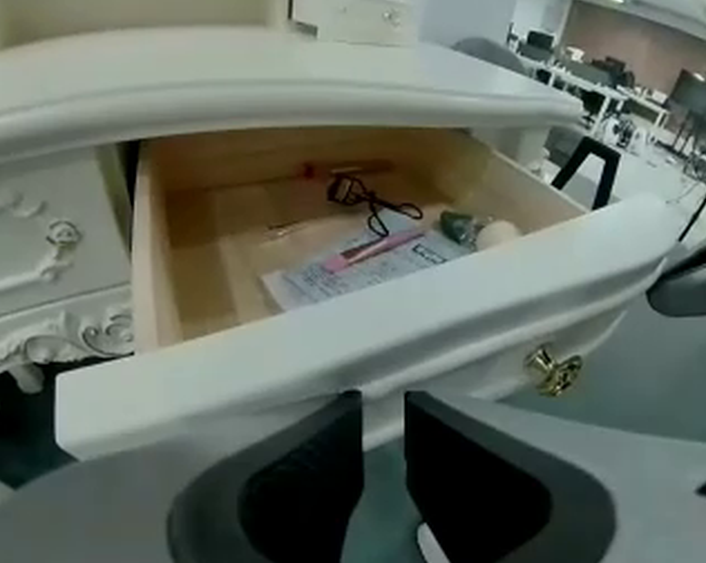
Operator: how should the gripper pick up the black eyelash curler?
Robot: grip it gently by one of its handles and lift slowly so it doesn't snag on anything else in the drawer.
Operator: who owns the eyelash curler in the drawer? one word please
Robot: unknown
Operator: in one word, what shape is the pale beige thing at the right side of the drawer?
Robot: round
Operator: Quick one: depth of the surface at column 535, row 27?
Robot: ~419.6 cm
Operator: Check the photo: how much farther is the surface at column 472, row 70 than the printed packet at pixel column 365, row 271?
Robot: ~5.4 cm
